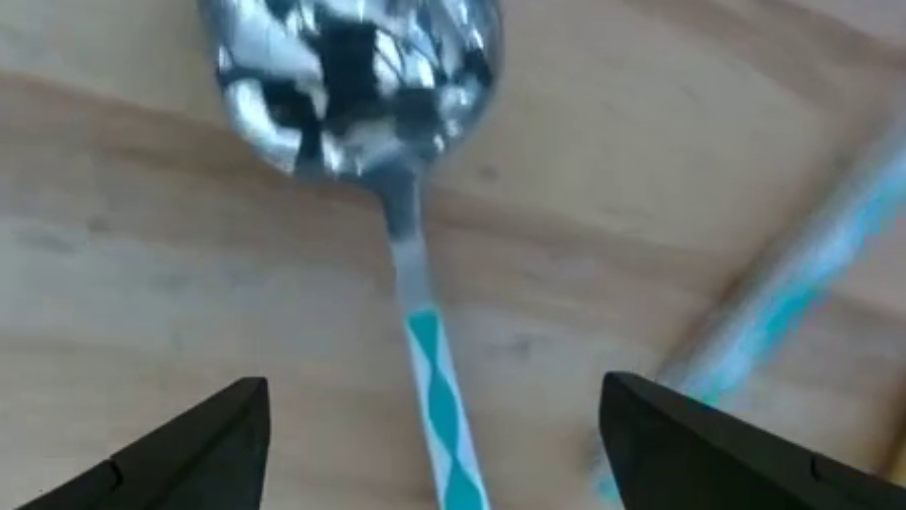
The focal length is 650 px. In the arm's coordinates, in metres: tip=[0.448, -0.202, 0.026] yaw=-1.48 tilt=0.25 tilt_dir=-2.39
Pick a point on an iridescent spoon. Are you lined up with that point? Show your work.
Iridescent spoon: pixel (349, 5)
Spot straight below the gripper: (399, 307)
Offset right in the image ≈ -0.009 m
Offset up in the image ≈ 0.058 m
Image right, in the arm's axes = (cos(yaw), sin(yaw)) = (cos(-1.48), sin(-1.48)) = (0.091, -0.996)
Image up, in the arm's axes = (-sin(yaw), cos(yaw)) = (0.996, 0.091)
Move = offset right × image right + offset up × image up = -0.009 × (0.091, -0.996) + 0.058 × (0.996, 0.091) = (0.057, 0.014) m
Goal = tip + move = (0.448, -0.202) + (0.057, 0.014) = (0.505, -0.188) m
Distance to move = √(0.057² + 0.014²) = 0.059 m
Lined up (within 0.02 m)? 0.059 ≥ 0.02, so no
